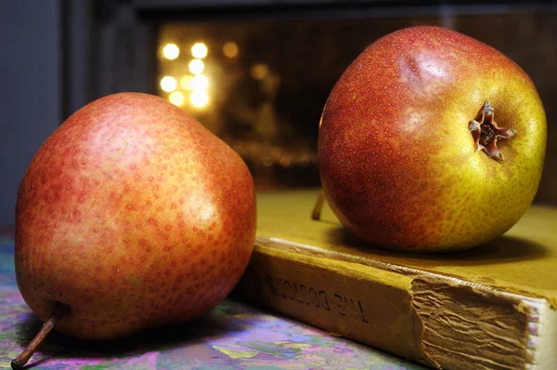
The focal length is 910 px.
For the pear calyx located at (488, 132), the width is 19 millimeters.
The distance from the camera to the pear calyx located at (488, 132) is 295 millimeters.
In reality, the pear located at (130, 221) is 72 millimeters wide.
